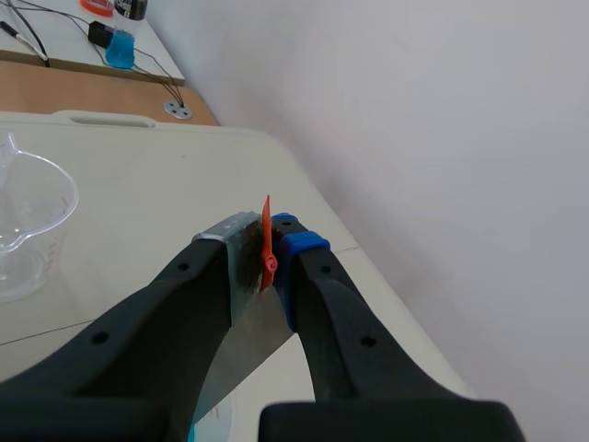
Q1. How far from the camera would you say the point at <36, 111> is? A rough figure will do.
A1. About 28 inches.

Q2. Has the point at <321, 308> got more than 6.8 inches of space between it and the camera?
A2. No.

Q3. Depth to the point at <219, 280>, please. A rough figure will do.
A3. About 4 inches.

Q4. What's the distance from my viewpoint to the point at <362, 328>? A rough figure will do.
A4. About 3 inches.

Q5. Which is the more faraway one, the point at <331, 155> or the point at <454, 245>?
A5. The point at <331, 155>.

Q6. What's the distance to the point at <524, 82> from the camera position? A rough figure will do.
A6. About 19 inches.

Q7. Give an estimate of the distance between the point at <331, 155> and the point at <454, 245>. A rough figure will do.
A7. About 12 inches.

